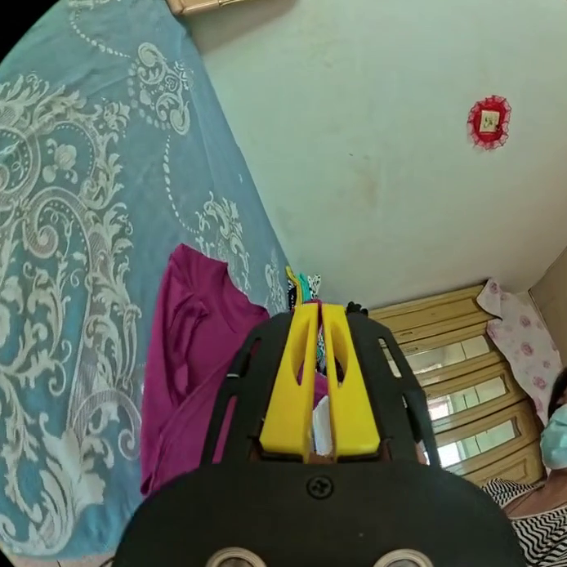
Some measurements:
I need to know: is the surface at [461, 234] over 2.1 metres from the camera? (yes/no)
no
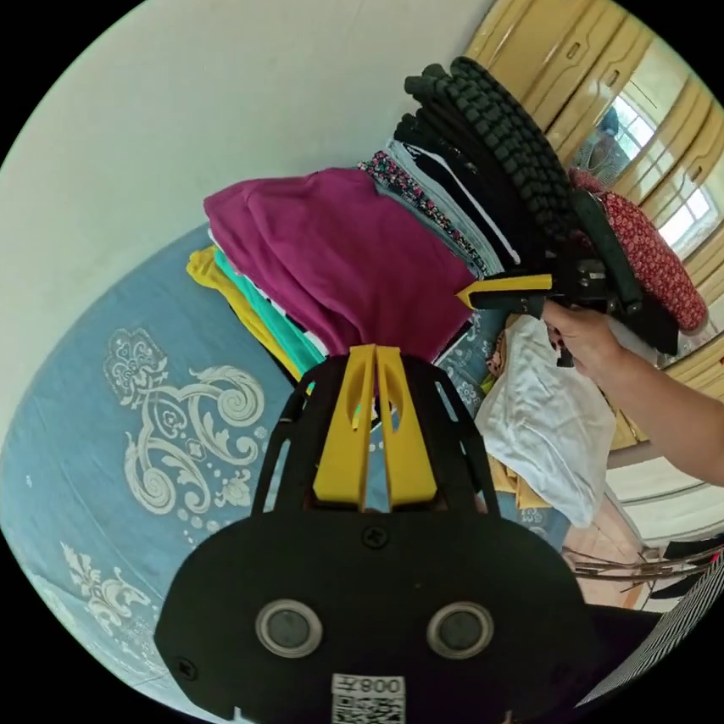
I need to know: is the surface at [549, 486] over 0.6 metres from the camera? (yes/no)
no
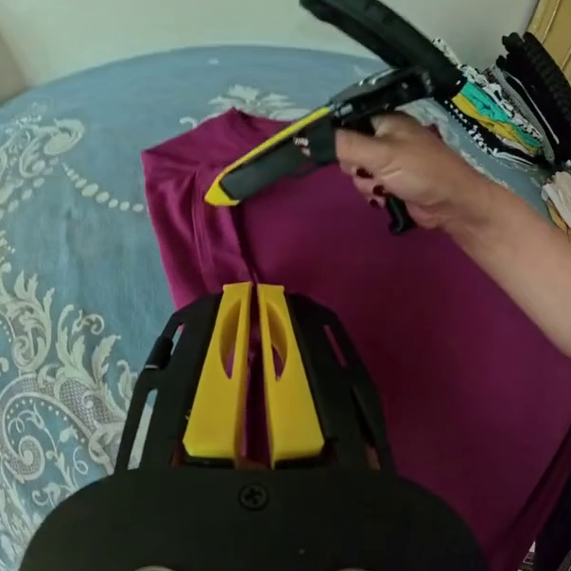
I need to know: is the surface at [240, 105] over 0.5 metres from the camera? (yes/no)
no
